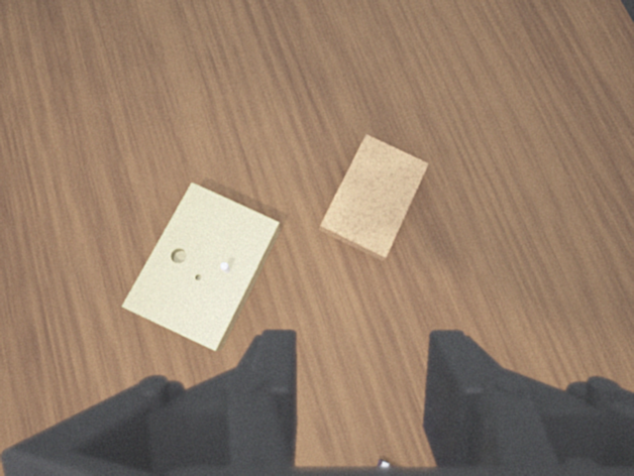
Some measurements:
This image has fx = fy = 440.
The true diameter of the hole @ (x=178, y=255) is 1.0 cm.
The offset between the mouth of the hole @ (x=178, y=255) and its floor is 0.8 cm.
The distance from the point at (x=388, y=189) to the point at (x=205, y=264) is 14.0 cm.
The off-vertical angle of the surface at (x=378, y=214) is 90°.
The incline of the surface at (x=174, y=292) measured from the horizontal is 0°.
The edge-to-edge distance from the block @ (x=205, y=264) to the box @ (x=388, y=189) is 2.9 cm.
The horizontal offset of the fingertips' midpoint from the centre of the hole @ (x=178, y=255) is 10.9 cm.
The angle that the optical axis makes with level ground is 76°.
